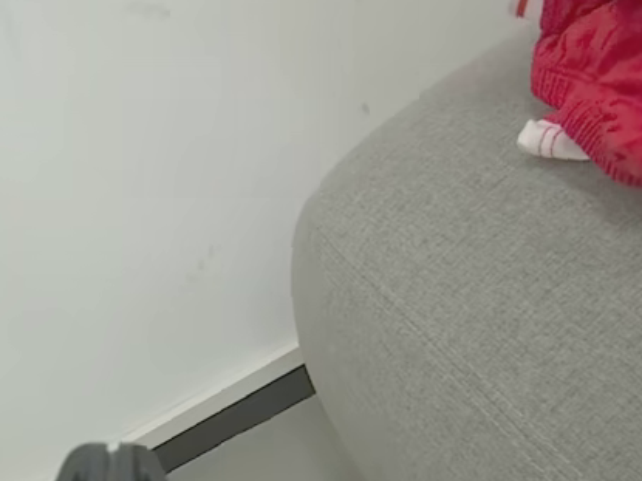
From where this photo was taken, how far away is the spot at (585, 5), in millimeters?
The camera is 374 mm from the spot at (585, 5).
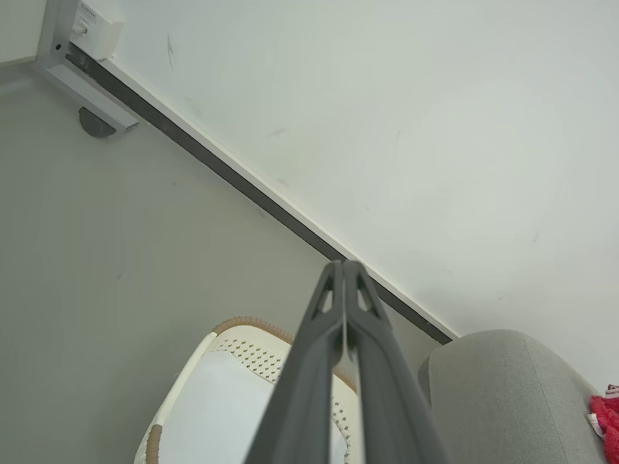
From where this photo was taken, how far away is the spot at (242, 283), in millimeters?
The camera is 664 mm from the spot at (242, 283).
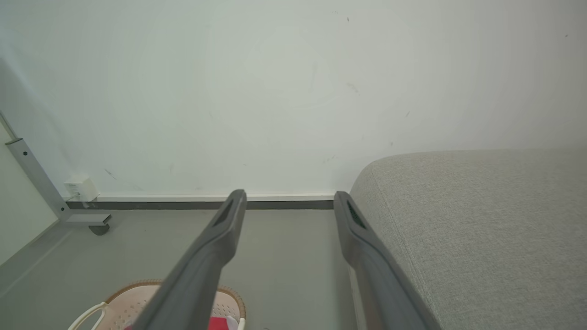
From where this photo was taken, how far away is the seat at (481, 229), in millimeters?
The camera is 257 mm from the seat at (481, 229).
